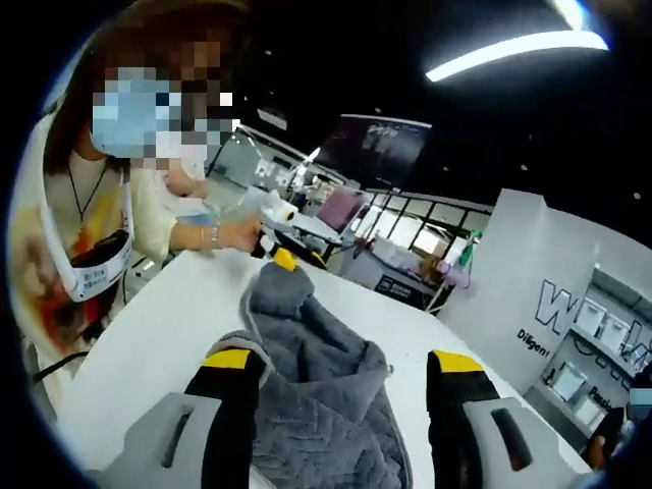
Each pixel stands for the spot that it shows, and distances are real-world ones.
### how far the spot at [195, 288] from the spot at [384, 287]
My estimate is 232 centimetres.

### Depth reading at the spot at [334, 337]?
Maybe 39 centimetres.

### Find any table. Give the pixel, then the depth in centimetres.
[173, 326], 22 centimetres

